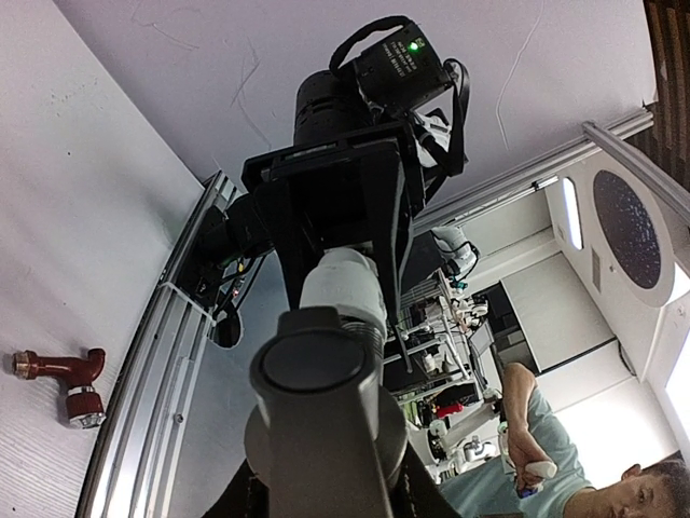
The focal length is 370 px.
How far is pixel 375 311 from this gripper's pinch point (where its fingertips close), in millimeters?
59

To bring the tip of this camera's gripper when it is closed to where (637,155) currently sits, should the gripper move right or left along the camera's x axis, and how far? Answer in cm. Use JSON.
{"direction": "right", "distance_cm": 53.1}

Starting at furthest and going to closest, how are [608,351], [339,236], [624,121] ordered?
[608,351] > [624,121] > [339,236]

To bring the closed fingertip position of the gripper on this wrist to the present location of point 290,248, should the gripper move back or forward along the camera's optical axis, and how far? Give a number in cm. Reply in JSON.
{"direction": "forward", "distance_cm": 8.3}

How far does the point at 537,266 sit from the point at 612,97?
548.3 centimetres

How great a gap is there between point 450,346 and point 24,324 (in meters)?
1.840

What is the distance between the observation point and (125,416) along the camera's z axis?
323mm

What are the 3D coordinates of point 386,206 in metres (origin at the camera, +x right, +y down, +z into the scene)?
(0.024, -0.021, 0.169)

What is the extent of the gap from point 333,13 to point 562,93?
1.479 feet

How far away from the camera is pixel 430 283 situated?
3008mm

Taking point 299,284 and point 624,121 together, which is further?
point 624,121

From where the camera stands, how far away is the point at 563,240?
4744 mm

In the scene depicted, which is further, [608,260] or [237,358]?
[608,260]

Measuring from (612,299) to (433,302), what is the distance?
2551mm

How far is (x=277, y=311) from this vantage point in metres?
0.707

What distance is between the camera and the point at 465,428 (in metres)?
0.902

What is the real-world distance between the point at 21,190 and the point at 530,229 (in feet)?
20.128

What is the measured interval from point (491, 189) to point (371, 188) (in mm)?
604

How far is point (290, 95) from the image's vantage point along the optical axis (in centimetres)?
59.7

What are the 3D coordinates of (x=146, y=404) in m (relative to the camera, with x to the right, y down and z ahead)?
(-0.214, 0.171, 0.352)

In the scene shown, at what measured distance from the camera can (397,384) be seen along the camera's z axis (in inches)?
103.06

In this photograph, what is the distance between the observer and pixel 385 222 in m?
0.168

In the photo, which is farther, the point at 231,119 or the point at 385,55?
the point at 231,119

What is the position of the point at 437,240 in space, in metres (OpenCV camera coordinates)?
(0.573, -0.070, 2.025)

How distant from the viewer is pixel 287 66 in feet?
1.850

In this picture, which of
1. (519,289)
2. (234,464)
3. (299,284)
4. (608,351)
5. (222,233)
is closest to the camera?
(299,284)

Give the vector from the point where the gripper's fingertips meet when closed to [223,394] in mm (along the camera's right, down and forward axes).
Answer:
(-158, 148, 381)
